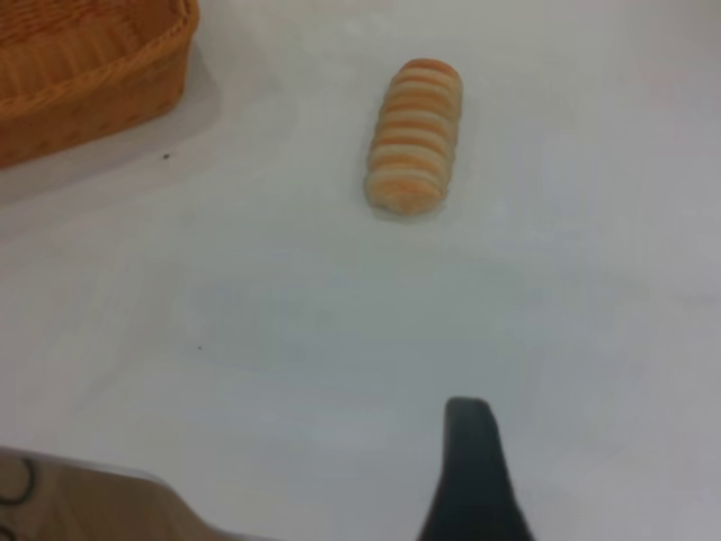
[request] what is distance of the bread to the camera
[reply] The depth is 502 mm.
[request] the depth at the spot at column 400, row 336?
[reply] About 470 mm.
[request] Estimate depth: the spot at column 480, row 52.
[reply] Around 614 mm.
